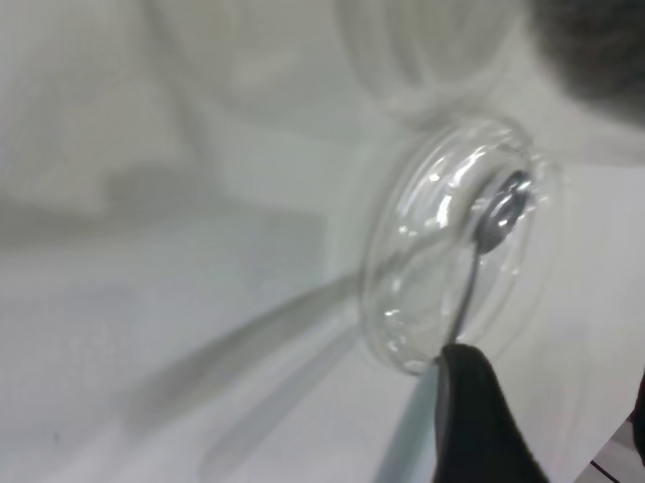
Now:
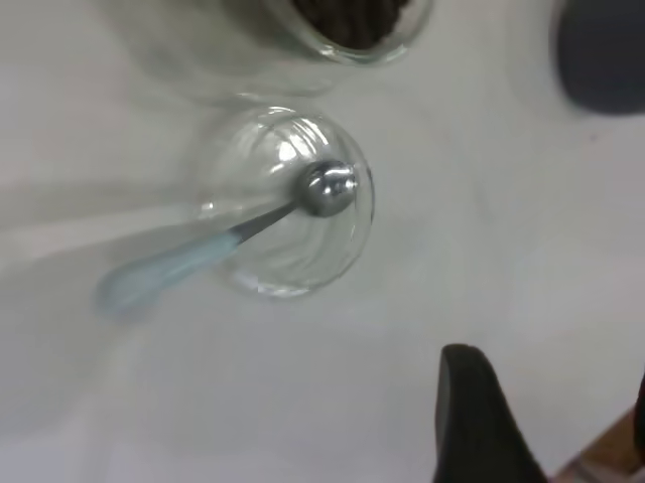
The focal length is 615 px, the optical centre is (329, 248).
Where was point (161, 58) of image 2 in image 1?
[357, 64]
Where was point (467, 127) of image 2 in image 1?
[609, 131]
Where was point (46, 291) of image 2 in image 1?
[184, 407]
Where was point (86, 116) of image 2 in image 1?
[261, 157]
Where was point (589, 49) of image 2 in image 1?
out of view
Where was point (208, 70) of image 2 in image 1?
[402, 78]
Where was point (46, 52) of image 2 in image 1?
[226, 61]
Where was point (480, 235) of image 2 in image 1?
[586, 254]
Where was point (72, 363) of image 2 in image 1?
out of view
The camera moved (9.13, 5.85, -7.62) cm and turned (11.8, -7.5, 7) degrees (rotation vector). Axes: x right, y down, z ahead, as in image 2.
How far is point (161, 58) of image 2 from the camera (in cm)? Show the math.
Same point in image 1: (357, 64)
Lens distortion: small
Without the rotation = (357, 64) rotated by (-11.8, 7.5, -7) degrees = (421, 187)
Disparity in x = 421 - 161 = 260 px
Pixels from centre = 421 - 329 = 92 px
Depth = (focal length × move right - pixels from centre × move ahead) / disparity = (615 × 9.13 - 92 × (-7.62)) / 260 = (5614.95 - (-701.04)) / 260 = 6315.99 / 260 = 24.3 cm
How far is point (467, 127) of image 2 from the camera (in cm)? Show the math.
Same point in image 1: (609, 131)
Lens distortion: small
Without the rotation = (609, 131) rotated by (-11.8, 7.5, -7) degrees = (695, 216)
Disparity in x = 695 - 467 = 228 px
Pixels from centre = 695 - 329 = 366 px
Depth = (focal length × move right - pixels from centre × move ahead) / disparity = (615 × 9.13 - 366 × (-7.62)) / 228 = (5614.95 - (-2788.92)) / 228 = 8403.87 / 228 = 36.9 cm
